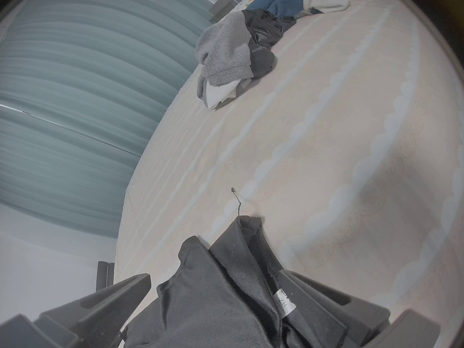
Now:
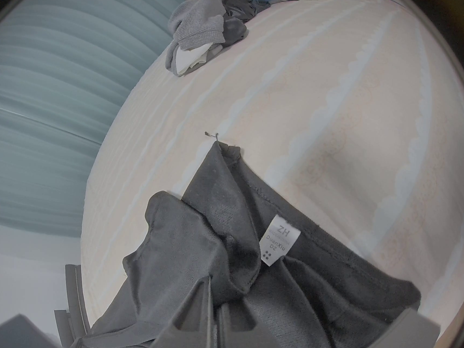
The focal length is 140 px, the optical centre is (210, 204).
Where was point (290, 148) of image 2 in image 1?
[305, 229]
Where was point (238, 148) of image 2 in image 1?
[259, 219]
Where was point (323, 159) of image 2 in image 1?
[332, 246]
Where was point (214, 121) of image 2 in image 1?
[242, 178]
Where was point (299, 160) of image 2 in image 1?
[311, 242]
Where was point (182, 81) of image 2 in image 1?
[213, 117]
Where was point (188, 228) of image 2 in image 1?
[212, 277]
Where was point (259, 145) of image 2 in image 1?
[279, 218]
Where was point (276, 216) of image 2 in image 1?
[280, 289]
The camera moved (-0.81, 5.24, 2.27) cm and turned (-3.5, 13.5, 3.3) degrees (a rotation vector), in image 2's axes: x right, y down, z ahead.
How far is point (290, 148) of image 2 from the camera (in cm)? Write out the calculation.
Match in image 1: (305, 229)
Lens distortion: too large to triangulate
Depth: about 9.4 cm
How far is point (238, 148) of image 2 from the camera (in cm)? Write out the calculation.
Match in image 1: (259, 219)
Lens distortion: small
With the camera's turn undone = (259, 219) rotated by (3.5, -13.5, -3.3) degrees = (225, 208)
Shift in y = 208 - 148 = 60 px
Pixels from centre = 208 - 204 = 4 px
Depth = (focal length * move down - pixels from centre * move ahead) / shift = (140 * 5.24 - 4 * 2.27) / 60 = (733.6 - 9.08) / 60 = 724.52 / 60 = 12.1 cm
